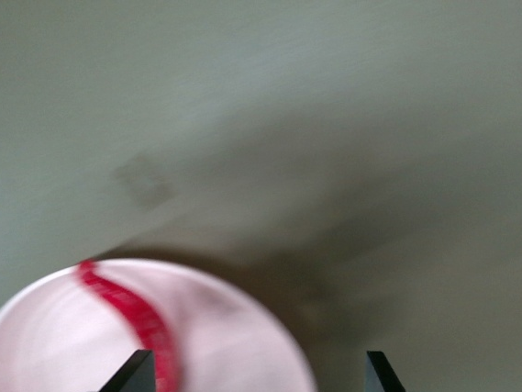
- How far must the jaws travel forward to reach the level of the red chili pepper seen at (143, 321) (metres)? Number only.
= 0.040
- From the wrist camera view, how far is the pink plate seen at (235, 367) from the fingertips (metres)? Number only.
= 0.056
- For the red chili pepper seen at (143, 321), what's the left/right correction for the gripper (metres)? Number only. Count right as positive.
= -0.070
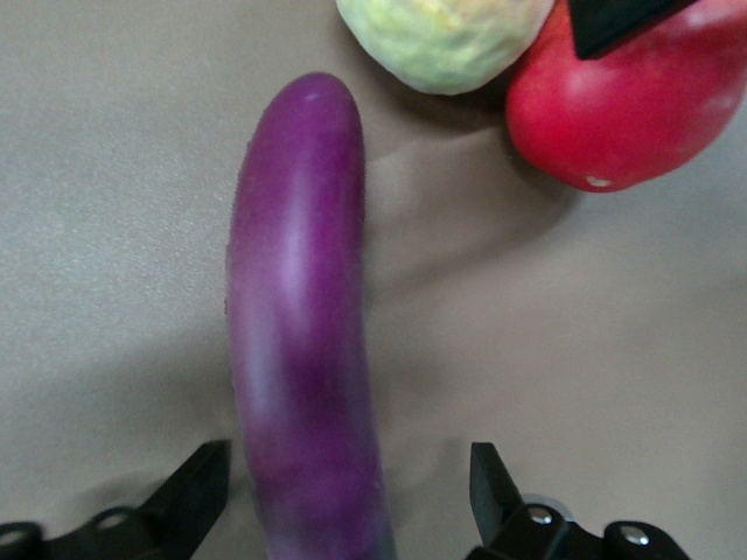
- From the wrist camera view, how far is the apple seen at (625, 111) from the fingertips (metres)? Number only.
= 0.144
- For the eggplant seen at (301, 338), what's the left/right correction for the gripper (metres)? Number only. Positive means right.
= -0.009
